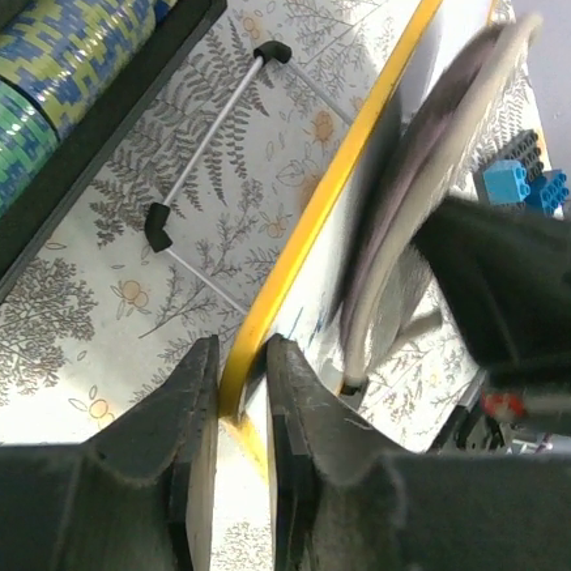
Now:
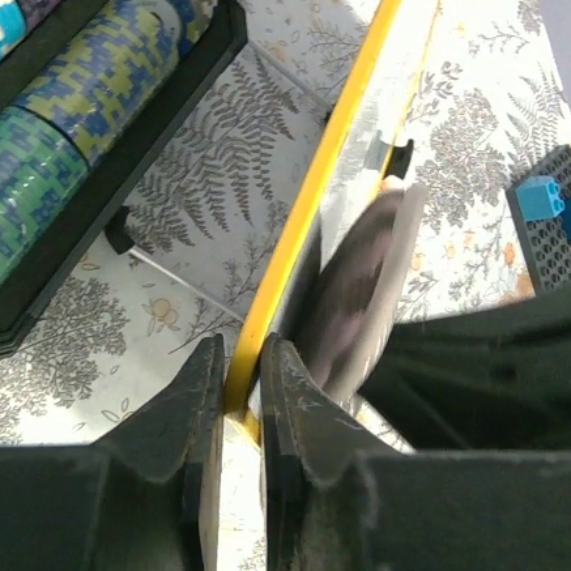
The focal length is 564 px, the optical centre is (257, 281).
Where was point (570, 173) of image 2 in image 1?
[533, 157]
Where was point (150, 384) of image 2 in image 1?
[121, 371]
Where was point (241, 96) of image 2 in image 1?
[215, 67]
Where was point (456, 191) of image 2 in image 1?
hidden
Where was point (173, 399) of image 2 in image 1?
on the gripper
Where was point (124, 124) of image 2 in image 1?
[96, 92]
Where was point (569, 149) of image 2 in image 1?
[533, 134]
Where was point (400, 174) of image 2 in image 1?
hidden
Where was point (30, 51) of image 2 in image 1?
out of view
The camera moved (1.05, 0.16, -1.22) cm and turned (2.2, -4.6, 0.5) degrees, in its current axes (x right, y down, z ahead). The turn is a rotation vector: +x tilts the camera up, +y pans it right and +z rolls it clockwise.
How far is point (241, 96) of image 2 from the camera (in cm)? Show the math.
In image 1: (215, 67)
Lens distortion: small
With the camera's turn undone = (215, 67) rotated by (-2.2, 4.6, -0.5) degrees = (259, 92)
Disparity in x = 259 − 241 = 18 px
Pixels from centre = 259 − 257 = 2 px
Depth = (focal length × move right − pixels from centre × move ahead) / disparity = (564 × 1.05 − 2 × (-1.22)) / 18 = (592.2 − (-2.44)) / 18 = 594.64 / 18 = 33.0 cm
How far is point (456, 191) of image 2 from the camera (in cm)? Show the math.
In image 1: hidden, so can't triangulate
Depth ≈ 47.2 cm
